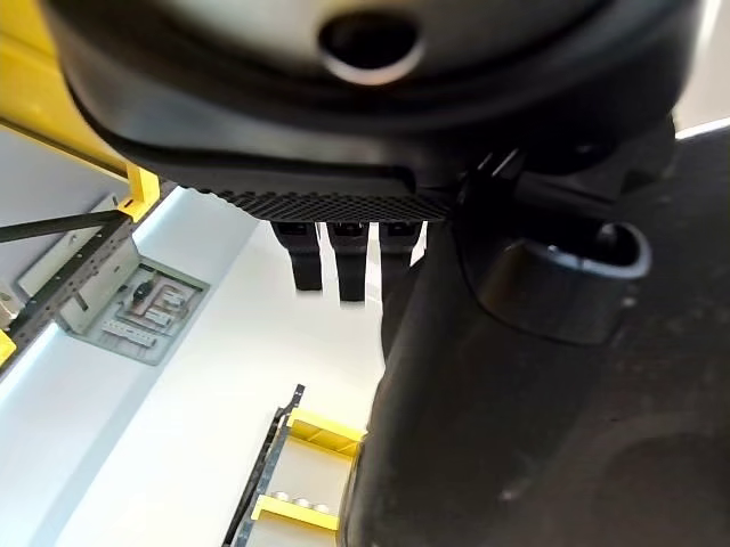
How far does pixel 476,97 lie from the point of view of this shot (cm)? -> 5.1 cm
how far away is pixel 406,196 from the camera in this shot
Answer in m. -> 0.069 m
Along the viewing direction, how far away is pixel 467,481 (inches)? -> 2.6 in
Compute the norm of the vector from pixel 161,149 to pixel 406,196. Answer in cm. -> 4.8 cm
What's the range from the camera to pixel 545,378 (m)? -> 0.062 m
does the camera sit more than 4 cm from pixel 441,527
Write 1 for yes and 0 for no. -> 1
